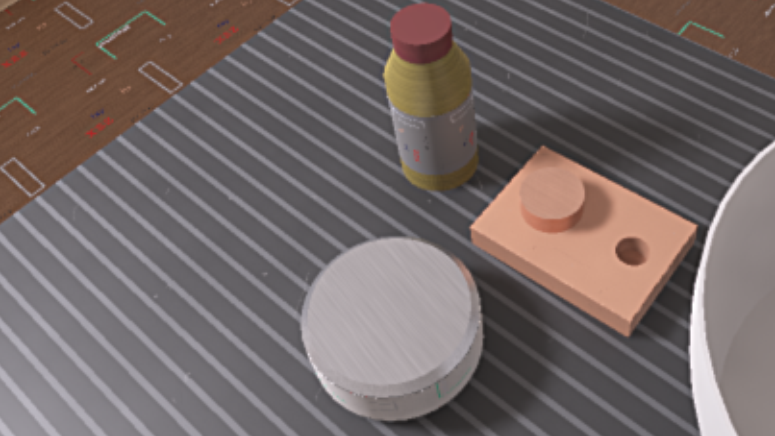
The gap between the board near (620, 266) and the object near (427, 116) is 2.7 cm.
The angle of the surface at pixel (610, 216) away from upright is 90 deg.
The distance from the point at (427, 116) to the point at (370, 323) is 10.9 cm.
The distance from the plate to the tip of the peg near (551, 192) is 1.2 cm.
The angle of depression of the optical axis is 54 deg.
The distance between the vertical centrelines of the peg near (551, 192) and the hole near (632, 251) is 4.8 cm.
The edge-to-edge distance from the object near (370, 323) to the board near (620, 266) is 2.5 cm.
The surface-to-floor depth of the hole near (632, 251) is 1.2 cm.
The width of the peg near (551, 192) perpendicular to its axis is 3.4 cm.
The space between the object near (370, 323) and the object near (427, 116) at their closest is 5.2 cm.
